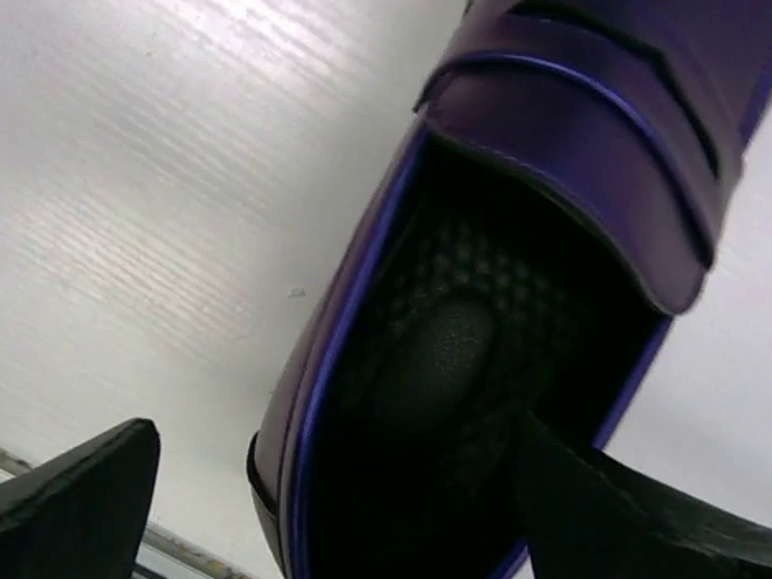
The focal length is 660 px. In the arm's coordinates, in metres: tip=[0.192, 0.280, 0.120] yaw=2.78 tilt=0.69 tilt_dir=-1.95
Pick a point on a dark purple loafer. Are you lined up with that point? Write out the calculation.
Dark purple loafer: pixel (619, 182)
Going straight down, the gripper lands at: (332, 430)
Gap right in the image ~ 0.060 m
Gap up in the image ~ 0.054 m
Image right, in the arm's axes = (cos(yaw), sin(yaw)) = (cos(2.78), sin(2.78)) = (-0.935, 0.354)
Image up, in the arm's axes = (-sin(yaw), cos(yaw)) = (-0.354, -0.935)
Move = gap right * image right + gap up * image up = 0.060 * (-0.935, 0.354) + 0.054 * (-0.354, -0.935) = (-0.075, -0.029) m
Goal = tip + move = (0.192, 0.280) + (-0.075, -0.029) = (0.117, 0.251) m
Distance to move = sqrt((-0.075)**2 + (-0.029)**2) = 0.080 m
Lined up (within 0.02 m)? 0.080 >= 0.02, so no
